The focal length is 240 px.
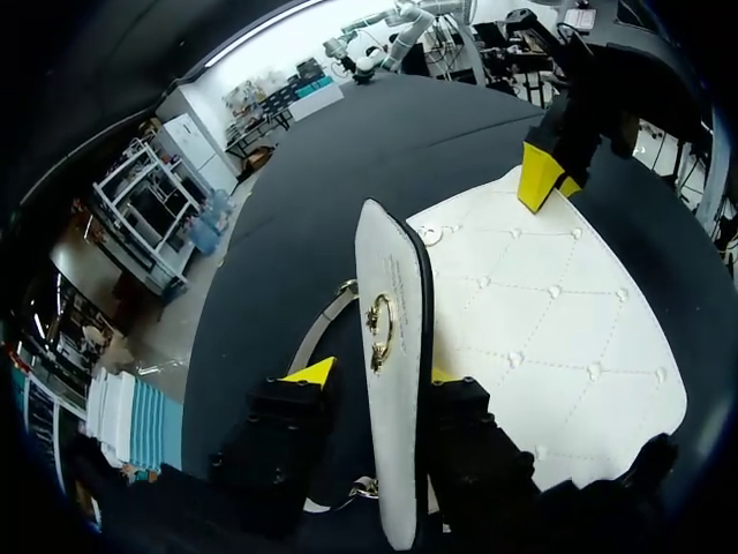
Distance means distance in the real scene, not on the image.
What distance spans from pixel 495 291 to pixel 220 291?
37.3cm

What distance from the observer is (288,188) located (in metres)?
0.46

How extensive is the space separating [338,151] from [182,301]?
2894 millimetres

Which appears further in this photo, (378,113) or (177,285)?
(177,285)

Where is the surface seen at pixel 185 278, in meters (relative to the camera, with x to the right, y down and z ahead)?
(-2.378, 0.053, 2.515)

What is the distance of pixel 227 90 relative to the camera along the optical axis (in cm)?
338.9

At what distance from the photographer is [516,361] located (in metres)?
0.10

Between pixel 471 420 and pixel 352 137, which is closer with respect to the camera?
pixel 471 420

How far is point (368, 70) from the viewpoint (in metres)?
1.11

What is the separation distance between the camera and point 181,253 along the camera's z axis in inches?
111.76

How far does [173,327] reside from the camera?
2.08m

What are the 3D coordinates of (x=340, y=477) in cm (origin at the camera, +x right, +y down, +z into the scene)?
(-1.9, 14.1, 12.6)

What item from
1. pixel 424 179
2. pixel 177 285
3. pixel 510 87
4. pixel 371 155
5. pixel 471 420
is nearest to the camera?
pixel 471 420

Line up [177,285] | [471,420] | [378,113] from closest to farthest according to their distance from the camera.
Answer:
[471,420] → [378,113] → [177,285]

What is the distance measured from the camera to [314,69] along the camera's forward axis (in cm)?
343.2

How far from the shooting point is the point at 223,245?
2664mm

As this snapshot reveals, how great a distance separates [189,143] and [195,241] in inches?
92.19

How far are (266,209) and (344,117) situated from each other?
0.51 m

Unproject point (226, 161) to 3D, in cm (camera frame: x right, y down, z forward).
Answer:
(-293.0, -234.3, 402.6)

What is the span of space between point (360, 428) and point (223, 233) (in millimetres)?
3468

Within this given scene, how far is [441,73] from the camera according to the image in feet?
11.35

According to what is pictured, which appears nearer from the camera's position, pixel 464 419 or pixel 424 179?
pixel 464 419

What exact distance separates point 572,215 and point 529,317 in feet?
0.24
